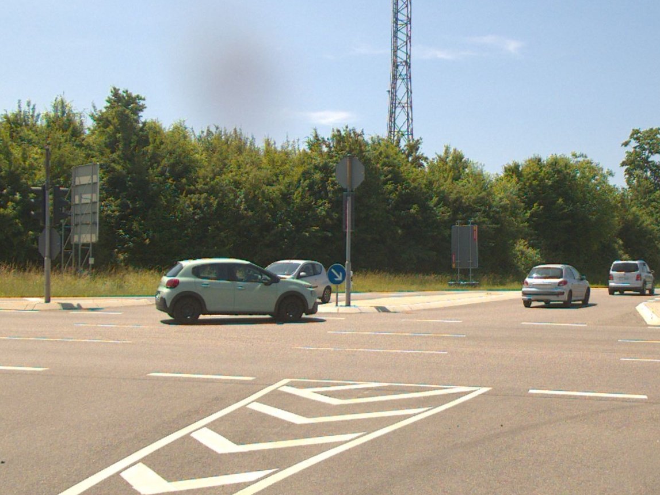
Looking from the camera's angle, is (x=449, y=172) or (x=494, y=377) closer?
(x=494, y=377)

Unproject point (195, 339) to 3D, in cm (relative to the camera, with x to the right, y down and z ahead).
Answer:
(-267, 175, 1882)

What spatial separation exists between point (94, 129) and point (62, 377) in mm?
54166

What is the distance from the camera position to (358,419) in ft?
31.5

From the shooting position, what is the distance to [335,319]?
2376 cm

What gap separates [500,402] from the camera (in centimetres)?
1070

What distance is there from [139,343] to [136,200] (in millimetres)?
41774

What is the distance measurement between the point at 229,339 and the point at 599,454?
38.6 ft

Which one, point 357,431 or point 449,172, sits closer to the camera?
point 357,431

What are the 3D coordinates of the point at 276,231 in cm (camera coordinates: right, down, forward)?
(-331, -94, 5825)

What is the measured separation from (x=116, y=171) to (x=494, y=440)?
52.3 meters

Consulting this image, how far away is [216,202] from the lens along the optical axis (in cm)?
5745

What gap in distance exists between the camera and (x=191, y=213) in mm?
57170

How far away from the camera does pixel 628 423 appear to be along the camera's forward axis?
938 centimetres

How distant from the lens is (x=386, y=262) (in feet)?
211

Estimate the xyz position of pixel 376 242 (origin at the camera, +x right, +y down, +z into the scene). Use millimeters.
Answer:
(3191, -324, 64296)

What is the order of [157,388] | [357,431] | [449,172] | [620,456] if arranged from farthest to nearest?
[449,172] > [157,388] > [357,431] > [620,456]

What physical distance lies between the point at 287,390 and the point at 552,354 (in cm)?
613

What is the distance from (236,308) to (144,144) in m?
39.8

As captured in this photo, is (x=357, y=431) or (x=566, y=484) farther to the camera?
(x=357, y=431)

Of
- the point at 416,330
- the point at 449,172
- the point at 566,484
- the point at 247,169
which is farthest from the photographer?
the point at 449,172

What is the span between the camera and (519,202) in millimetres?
74520

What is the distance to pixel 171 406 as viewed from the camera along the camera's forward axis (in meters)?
10.3
